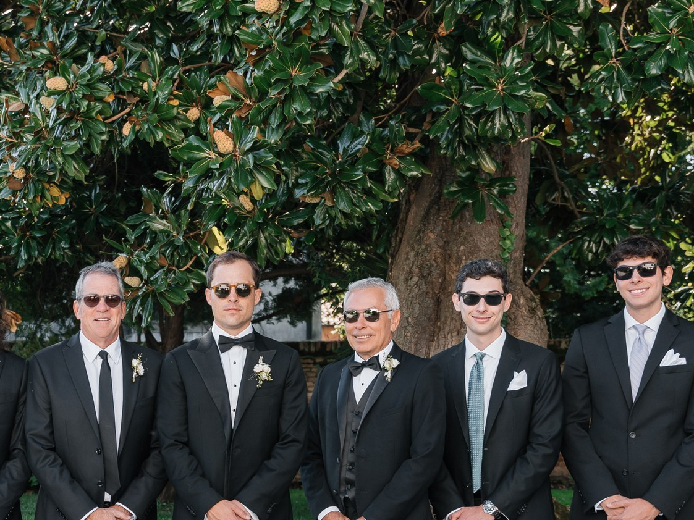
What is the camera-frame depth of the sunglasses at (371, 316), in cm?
469.3
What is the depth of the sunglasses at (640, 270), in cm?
470.0
